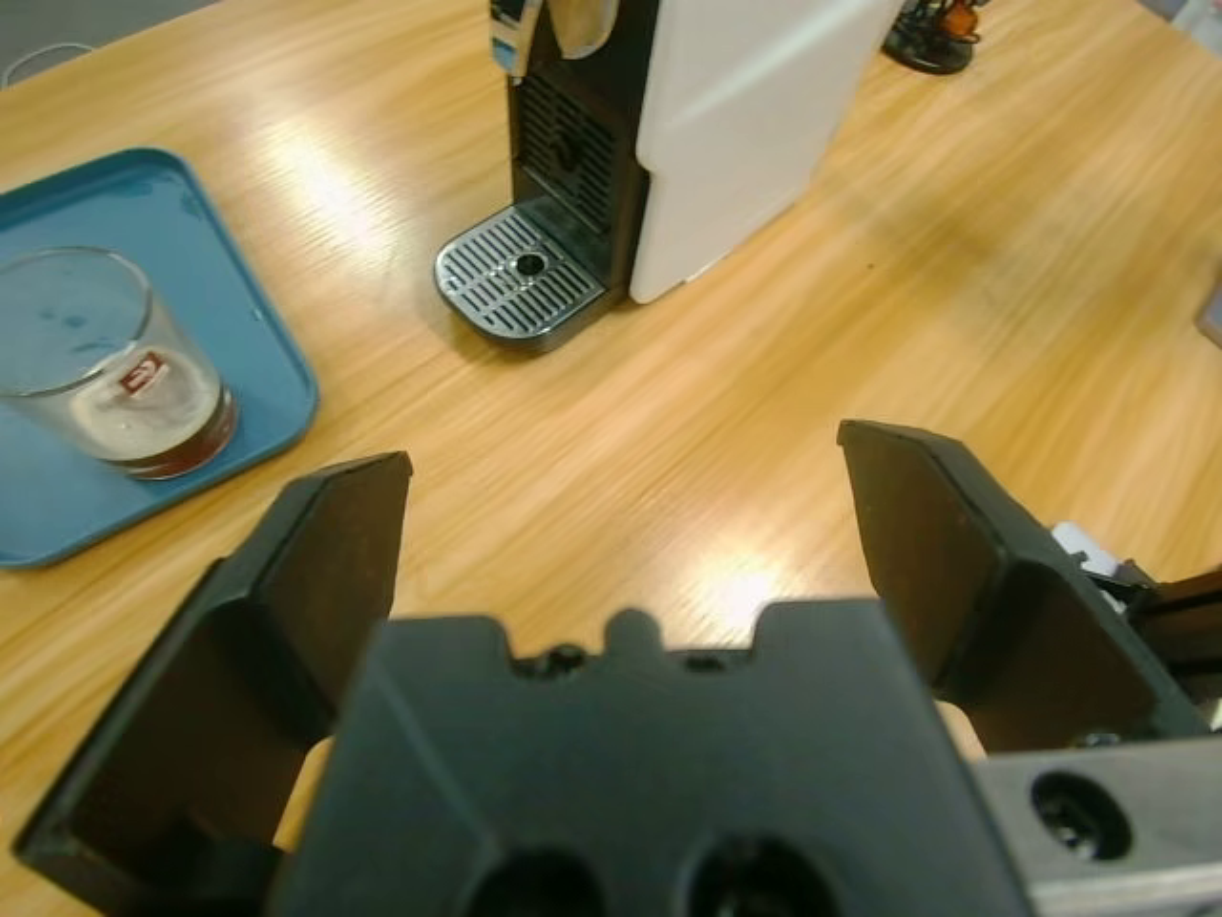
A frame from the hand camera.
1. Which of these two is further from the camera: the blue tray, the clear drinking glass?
blue tray
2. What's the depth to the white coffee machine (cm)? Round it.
25
